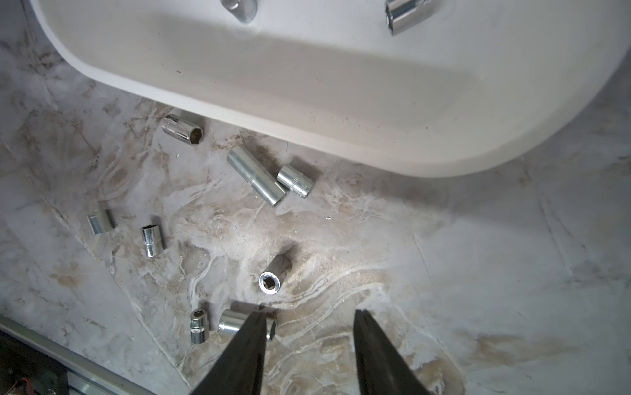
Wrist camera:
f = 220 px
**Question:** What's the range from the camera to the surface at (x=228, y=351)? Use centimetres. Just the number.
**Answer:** 7.0

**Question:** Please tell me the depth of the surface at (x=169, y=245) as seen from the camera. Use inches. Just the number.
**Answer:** 8.1

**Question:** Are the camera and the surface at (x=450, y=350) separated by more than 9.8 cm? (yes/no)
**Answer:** yes

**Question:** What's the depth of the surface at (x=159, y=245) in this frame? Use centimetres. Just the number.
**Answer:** 20.2

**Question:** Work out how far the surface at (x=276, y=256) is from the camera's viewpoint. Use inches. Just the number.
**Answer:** 7.1

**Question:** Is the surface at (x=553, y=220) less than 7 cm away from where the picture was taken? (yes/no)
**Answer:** no

